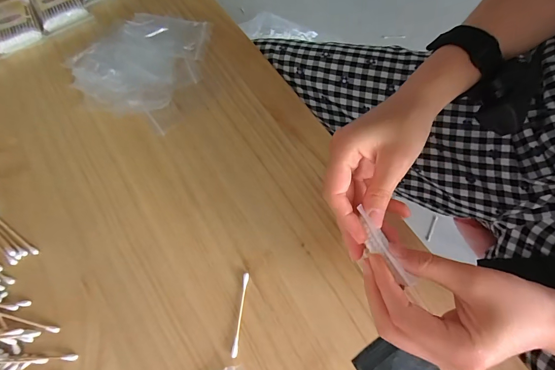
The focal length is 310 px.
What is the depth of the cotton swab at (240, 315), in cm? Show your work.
Edges: (246, 271), (233, 360)
True size ≈ 8.3 cm
Size in the image = √((246 − 233)² + (360 − 271)²) = 90 px
Depth = focal length × true size ÷ size in the image = 310 × 8.3 ÷ 90 = 28.6 cm
